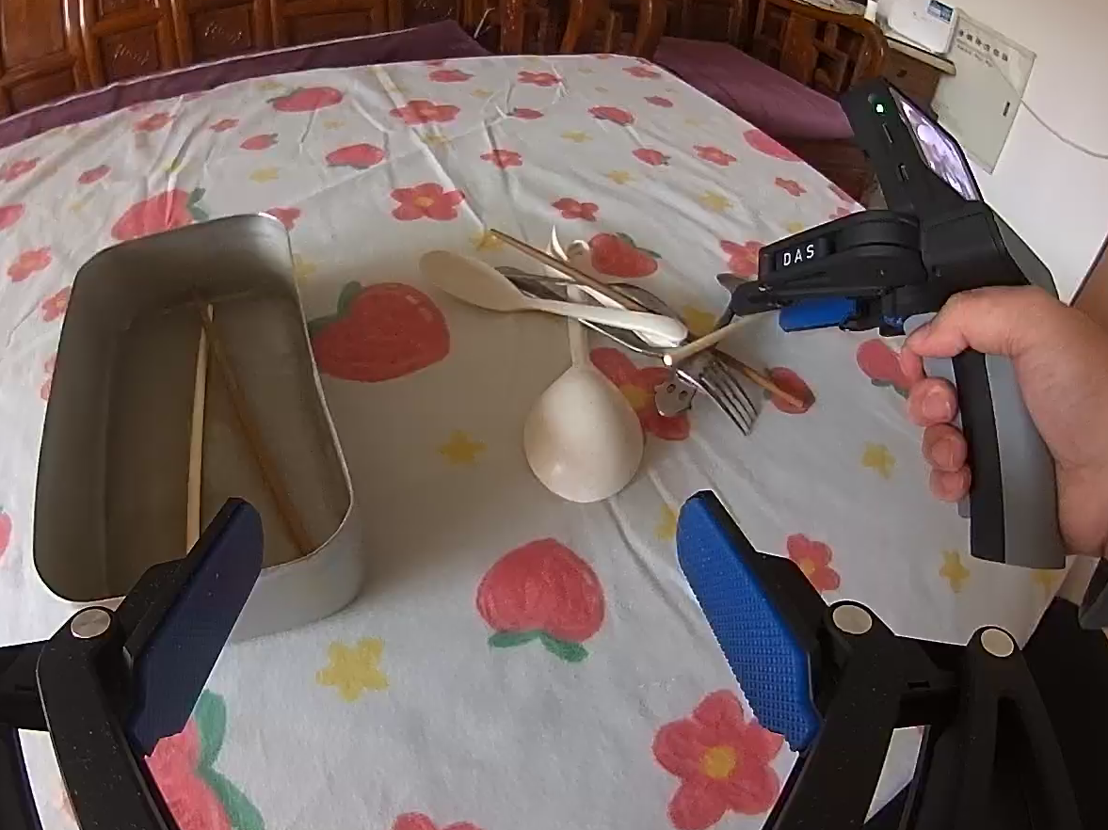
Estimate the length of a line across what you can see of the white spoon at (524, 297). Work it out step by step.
Actual size: about 15.3 cm
Opposite edges: (420, 266), (681, 344)
Size in the image = sqrt((681 - 420)^2 + (344 - 266)^2) = 272 px
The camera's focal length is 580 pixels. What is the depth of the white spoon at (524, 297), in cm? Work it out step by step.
Depth = focal length * actual size / size in the image = 580 * 15.3 / 272 = 32.6 cm
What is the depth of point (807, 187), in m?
0.493
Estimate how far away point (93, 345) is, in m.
0.261
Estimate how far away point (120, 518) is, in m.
0.218
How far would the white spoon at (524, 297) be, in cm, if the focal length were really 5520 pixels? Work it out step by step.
Depth = focal length * actual size / size in the image = 5520 * 15.3 / 272 = 310.5 cm
